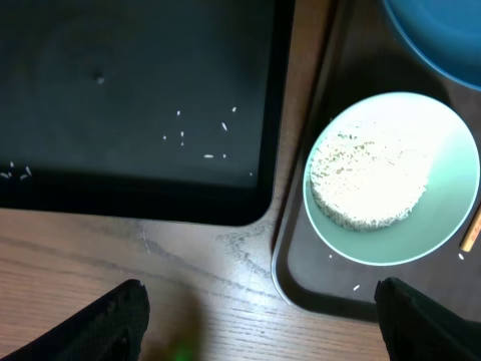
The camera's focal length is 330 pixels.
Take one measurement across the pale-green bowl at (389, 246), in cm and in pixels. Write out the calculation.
Real size ≈ 12.0 cm
Opposite edges: (326, 243), (456, 114)
Size in the image = √((456 − 326)² + (243 − 114)²) = 183 px
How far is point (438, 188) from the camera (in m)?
0.246
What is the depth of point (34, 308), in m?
0.288
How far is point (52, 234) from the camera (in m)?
0.271
